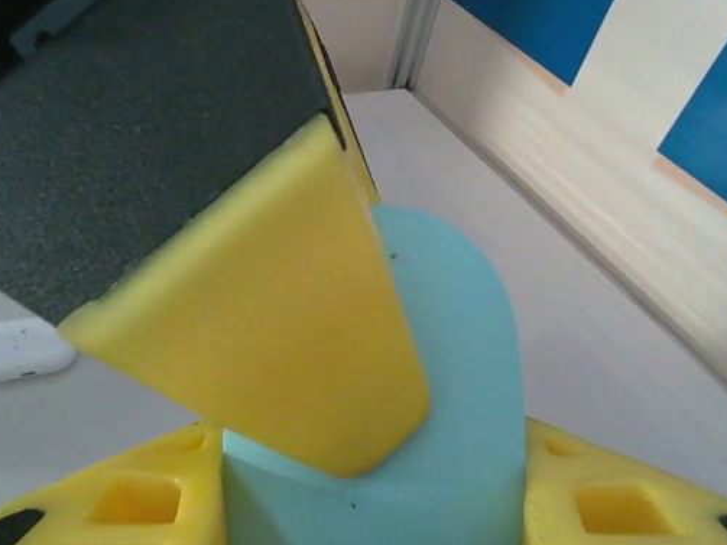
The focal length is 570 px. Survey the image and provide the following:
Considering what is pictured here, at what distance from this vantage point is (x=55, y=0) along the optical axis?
0.218 ft

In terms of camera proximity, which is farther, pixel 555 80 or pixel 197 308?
pixel 555 80

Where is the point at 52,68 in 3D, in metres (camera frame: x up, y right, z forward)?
(0.023, -0.036, 0.064)

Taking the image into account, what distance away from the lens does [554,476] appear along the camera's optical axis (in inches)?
2.86

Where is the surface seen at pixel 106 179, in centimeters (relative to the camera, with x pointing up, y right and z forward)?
(1.0, -2.7, 5.9)

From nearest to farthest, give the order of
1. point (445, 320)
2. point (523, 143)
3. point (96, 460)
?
point (445, 320), point (96, 460), point (523, 143)

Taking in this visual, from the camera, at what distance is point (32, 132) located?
62mm

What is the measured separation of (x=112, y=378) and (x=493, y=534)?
1.289ft

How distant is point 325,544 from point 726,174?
1.861 feet

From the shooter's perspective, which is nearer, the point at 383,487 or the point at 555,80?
the point at 383,487

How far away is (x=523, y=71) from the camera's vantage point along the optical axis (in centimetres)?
67.6

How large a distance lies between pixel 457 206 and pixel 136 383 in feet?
1.276

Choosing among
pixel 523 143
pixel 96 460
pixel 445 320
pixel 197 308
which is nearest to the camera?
pixel 197 308

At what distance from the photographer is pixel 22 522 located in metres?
0.062

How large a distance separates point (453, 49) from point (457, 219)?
0.289 metres

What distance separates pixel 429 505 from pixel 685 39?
581 mm

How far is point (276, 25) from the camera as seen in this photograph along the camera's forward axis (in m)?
0.059

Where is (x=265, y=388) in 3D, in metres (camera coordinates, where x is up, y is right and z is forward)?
(-0.013, -0.011, 0.063)

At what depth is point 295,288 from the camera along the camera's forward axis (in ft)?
0.194

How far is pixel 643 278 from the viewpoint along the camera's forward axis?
0.605m

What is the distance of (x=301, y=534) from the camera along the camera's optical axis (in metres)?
0.069
